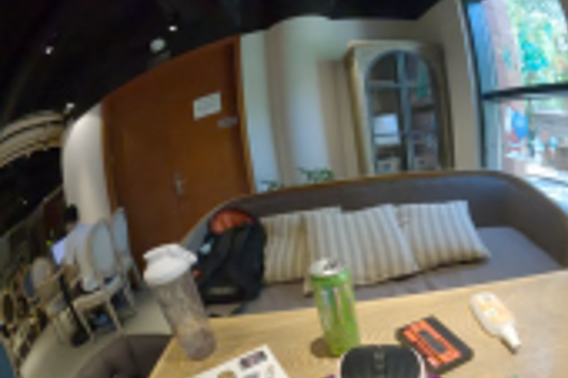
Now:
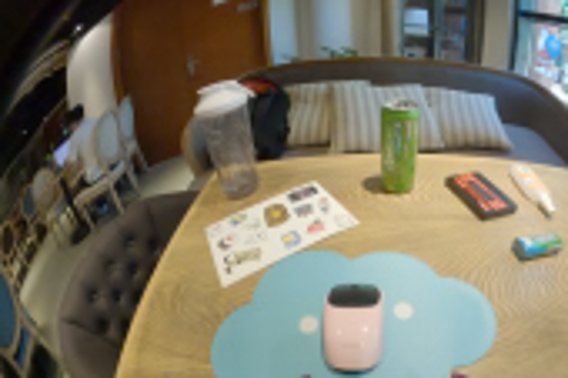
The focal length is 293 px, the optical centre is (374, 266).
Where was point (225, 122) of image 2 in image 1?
[173, 288]
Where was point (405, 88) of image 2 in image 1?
[375, 210]
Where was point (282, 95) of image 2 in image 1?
[258, 227]
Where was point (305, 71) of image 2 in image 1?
[279, 200]
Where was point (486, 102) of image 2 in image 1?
[458, 209]
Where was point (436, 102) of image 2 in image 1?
[407, 220]
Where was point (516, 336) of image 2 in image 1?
out of view
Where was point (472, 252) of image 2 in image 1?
out of view
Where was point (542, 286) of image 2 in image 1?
out of view
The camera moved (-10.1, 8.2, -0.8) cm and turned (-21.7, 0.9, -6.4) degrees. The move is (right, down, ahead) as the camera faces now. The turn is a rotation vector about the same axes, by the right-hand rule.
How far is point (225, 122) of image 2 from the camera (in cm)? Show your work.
In image 1: (173, 288)
Lens distortion: too large to triangulate
Estimated depth ≈ 36.6 cm
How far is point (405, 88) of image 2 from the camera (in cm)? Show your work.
In image 1: (375, 210)
Lens distortion: too large to triangulate
Estimated depth ≈ 116.0 cm
